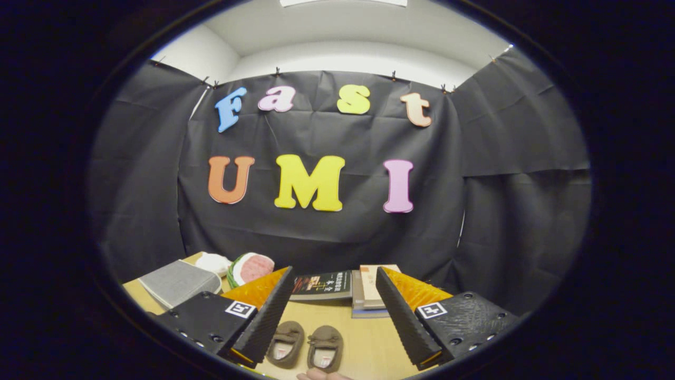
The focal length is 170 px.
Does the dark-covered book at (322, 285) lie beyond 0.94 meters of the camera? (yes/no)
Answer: no
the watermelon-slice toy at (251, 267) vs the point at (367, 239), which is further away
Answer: the point at (367, 239)
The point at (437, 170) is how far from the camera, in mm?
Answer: 867 millimeters
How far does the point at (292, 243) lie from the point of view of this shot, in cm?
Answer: 83.0 centimeters
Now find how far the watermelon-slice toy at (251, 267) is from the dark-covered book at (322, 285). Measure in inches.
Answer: 11.5 inches
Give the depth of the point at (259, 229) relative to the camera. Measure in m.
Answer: 0.838 meters
